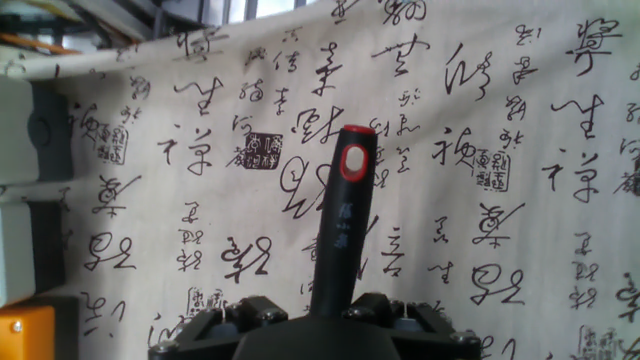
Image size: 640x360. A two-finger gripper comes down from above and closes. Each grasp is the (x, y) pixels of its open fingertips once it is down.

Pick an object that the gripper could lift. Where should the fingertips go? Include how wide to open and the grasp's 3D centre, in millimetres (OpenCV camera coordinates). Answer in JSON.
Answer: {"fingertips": [[303, 210], [385, 223]], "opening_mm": 48, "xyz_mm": [12, 24, 262]}

